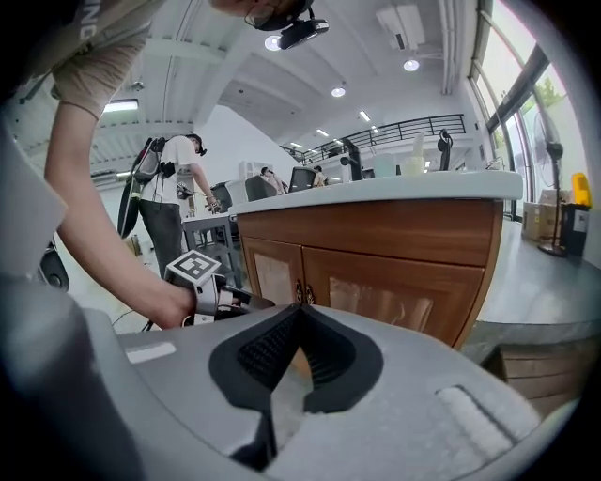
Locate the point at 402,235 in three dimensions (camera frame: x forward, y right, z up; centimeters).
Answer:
(14.6, 11.9, 0.1)

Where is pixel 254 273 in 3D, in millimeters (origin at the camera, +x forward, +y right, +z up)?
(441, -149, -123)

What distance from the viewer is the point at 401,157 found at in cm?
413.0

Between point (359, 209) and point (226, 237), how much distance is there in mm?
1242

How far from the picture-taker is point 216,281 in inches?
7.91

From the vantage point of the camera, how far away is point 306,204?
21.2cm

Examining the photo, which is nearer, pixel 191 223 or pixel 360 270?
pixel 360 270

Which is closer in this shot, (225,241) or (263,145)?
(225,241)

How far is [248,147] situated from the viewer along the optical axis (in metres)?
3.35

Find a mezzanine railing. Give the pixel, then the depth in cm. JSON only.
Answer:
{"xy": [395, 127], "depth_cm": 395.0}

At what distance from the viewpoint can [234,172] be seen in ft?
10.31

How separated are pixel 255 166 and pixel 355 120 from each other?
4891 mm

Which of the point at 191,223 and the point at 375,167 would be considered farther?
the point at 191,223

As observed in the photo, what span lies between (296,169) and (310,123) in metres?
6.10

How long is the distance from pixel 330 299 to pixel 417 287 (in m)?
0.15

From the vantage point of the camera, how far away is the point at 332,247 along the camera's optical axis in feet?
0.72

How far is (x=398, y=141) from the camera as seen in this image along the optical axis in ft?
12.80

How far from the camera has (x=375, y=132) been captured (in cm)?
461.5
